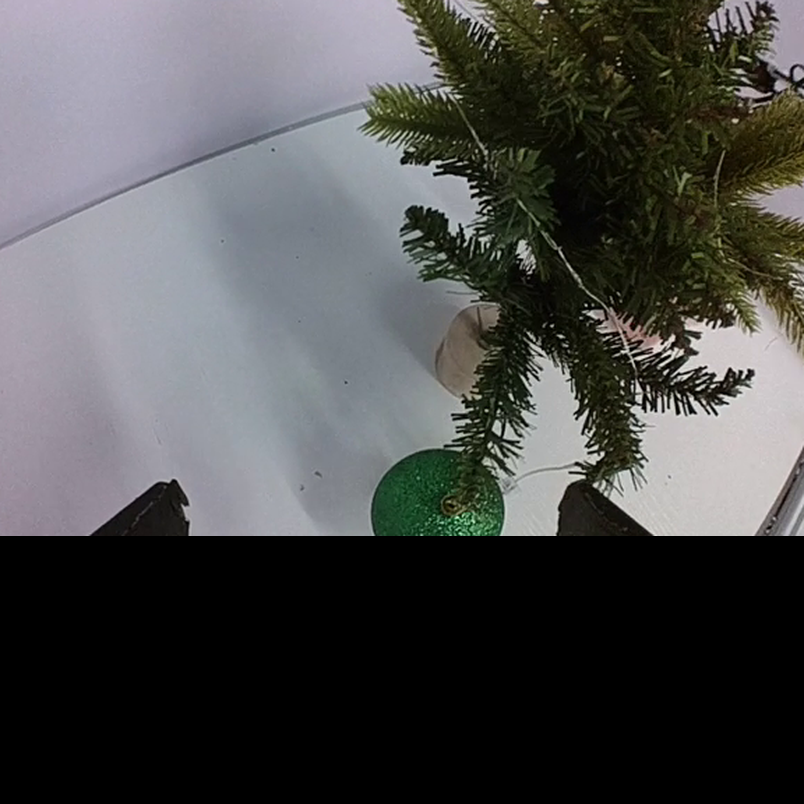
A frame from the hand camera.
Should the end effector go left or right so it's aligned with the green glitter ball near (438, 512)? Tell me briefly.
Confirmed: right.
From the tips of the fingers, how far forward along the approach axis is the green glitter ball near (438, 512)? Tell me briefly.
The green glitter ball near (438, 512) is 8.4cm ahead.
